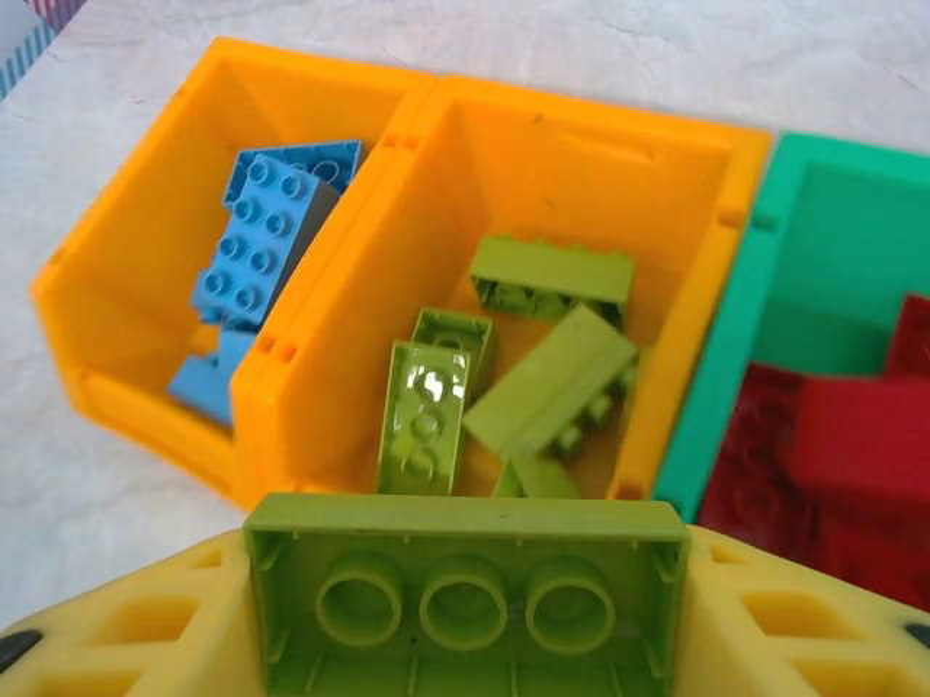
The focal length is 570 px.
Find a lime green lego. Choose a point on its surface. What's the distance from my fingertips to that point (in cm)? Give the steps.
Where the fingertips would meet: pixel (467, 565), depth: about 9.3 cm
Lime green lego: pixel (401, 596), depth: about 7.7 cm
Forward = object depth - fingertip depth = 7.7 - 9.3 = -1.6 cm
Right of the fingertips: about -0.9 cm
Down from the fingertips: about -0.2 cm
Distance = sqrt(forward^2 + right^2 + down^2) = sqrt((-1.6)^2 + (-0.9)^2 + (-0.2)^2) = 1.8 cm
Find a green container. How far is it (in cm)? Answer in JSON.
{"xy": [834, 250], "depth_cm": 19.2}
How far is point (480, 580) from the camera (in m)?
0.075
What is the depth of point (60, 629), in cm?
6.4
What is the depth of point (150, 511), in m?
0.264
